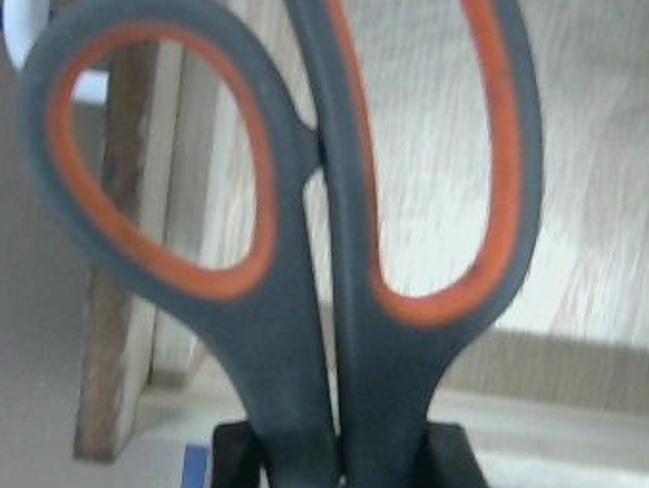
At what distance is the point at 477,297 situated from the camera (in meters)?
0.145

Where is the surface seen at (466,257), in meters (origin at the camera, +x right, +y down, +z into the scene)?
(0.048, 0.005, 0.310)

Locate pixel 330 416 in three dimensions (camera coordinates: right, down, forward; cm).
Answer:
(0.1, 2.9, 15.0)

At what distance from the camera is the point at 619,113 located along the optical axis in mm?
304

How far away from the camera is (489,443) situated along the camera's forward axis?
264 mm

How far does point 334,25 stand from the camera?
136mm

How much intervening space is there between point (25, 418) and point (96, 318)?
19.5cm

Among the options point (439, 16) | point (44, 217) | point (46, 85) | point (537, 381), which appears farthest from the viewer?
point (44, 217)

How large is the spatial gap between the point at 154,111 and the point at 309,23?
0.061 meters

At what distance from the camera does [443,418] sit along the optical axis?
29.6cm

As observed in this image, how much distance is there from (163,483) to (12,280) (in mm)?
111

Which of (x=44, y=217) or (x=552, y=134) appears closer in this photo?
(x=552, y=134)

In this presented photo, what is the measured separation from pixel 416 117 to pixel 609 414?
12.6 centimetres

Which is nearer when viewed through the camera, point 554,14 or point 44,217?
point 554,14

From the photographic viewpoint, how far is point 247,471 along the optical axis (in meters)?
0.135

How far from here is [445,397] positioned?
0.318 m

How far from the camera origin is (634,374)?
0.323m

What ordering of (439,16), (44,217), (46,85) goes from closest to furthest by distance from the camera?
(46,85), (439,16), (44,217)

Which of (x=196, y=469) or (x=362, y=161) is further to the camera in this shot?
(x=196, y=469)

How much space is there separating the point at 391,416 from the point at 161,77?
3.52 inches

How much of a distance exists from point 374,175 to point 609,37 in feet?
0.617

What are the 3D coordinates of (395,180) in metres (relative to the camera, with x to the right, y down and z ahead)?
(0.024, -0.021, 0.306)

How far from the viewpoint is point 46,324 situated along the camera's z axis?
0.377 m
